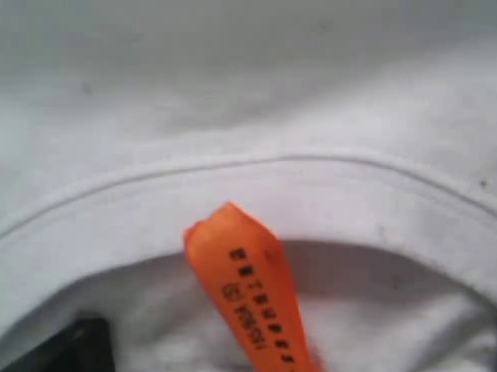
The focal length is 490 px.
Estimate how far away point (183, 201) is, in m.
0.111
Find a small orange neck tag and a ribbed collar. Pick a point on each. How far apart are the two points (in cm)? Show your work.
Small orange neck tag: at (253, 297), depth ≈ 10.9 cm
Ribbed collar: at (312, 192), depth ≈ 11.0 cm
Gap across the image ≈ 2.7 cm
Depth gap = 11.0 − 10.9 = 0.1 cm
Distance = √(gap across the image² + depth gap²) = √(2.7² + 0.1²) = 2.7 cm
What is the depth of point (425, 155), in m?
0.112
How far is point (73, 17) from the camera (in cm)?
10.5
